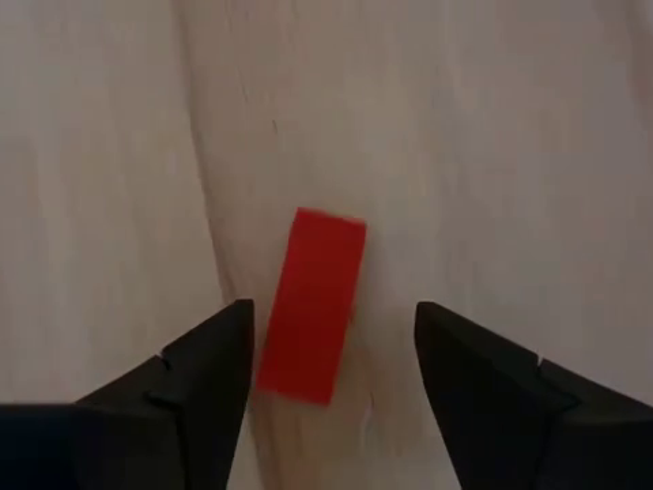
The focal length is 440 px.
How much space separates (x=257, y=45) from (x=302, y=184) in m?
0.044

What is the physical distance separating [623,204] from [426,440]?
8.4 centimetres

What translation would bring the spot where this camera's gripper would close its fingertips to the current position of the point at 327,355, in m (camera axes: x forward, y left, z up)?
(0.001, 0.004, -0.007)

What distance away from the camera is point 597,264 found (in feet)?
0.401

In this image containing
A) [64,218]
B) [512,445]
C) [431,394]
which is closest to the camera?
[512,445]

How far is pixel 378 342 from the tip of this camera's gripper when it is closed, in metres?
0.012

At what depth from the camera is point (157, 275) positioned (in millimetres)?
116

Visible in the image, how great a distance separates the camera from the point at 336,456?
0.110 meters

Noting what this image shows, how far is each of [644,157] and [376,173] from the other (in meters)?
0.076

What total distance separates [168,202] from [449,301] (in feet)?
0.265

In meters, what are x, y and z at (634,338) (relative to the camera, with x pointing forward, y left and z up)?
(0.120, -0.081, -0.025)

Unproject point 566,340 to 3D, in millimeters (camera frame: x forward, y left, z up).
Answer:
(119, -63, -25)

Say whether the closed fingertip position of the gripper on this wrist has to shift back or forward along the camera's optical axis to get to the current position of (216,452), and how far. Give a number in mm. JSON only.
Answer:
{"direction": "back", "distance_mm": 36}

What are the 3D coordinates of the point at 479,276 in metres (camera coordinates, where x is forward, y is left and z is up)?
(0.120, -0.041, -0.009)

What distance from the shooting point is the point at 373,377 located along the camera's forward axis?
0.375 ft

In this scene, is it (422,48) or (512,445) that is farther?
(422,48)

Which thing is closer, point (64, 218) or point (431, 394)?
point (431, 394)

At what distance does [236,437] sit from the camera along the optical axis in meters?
0.088

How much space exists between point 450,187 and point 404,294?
3.3 centimetres

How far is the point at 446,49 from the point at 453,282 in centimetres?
6.8

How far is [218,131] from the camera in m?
0.123

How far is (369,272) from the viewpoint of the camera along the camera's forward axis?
11.9 cm

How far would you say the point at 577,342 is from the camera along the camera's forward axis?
0.390ft

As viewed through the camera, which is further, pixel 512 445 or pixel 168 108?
pixel 168 108

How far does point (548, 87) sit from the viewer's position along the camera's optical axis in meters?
0.130

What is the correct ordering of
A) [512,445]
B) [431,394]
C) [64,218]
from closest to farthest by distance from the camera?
[512,445], [431,394], [64,218]

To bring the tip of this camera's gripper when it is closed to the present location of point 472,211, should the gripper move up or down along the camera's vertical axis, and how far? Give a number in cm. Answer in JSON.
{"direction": "up", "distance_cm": 2.9}
